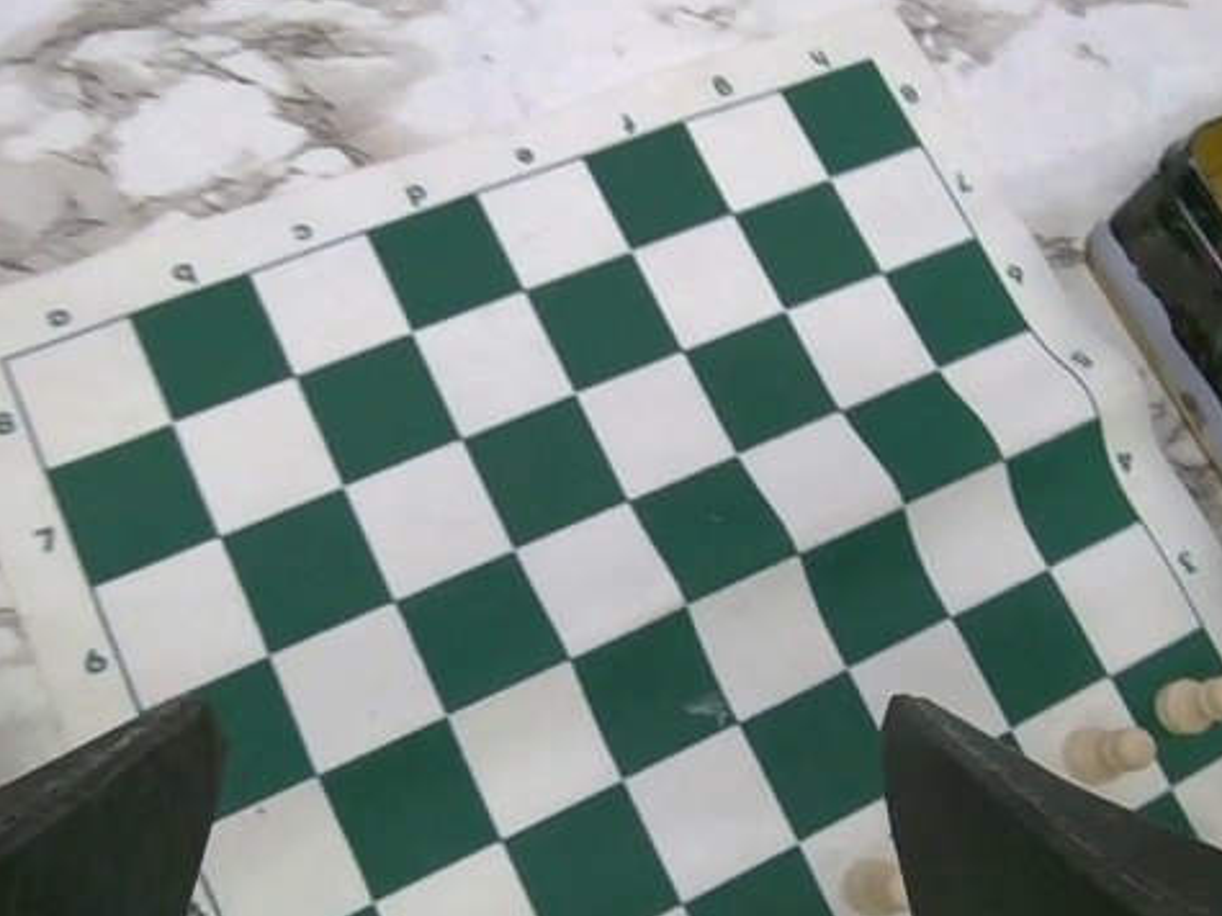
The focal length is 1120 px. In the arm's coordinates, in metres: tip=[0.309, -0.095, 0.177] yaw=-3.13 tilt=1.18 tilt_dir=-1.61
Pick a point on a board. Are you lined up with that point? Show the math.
Board: at (587, 448)
Spot straight below the gripper: (495, 826)
Gap right in the picture ≈ 0.024 m
Gap up in the picture ≈ 0.110 m
Picture right, in the arm's axes = (cos(yaw), sin(yaw)) = (cos(-3.13), sin(-3.13)) = (-1.000, -0.012)
Picture up, in the arm's axes = (-sin(yaw), cos(yaw)) = (0.012, -1.000)
Move = gap right × picture right + gap up × picture up = 0.024 × (-1.000, -0.012) + 0.110 × (0.012, -1.000) = (-0.023, -0.110) m
Goal = tip + move = (0.309, -0.095) + (-0.023, -0.110) = (0.286, -0.205) m
Length of the move = √((-0.023)² + (-0.110)²) = 0.112 m
Lined up (within 0.02 m)? 0.112 ≥ 0.02, so no
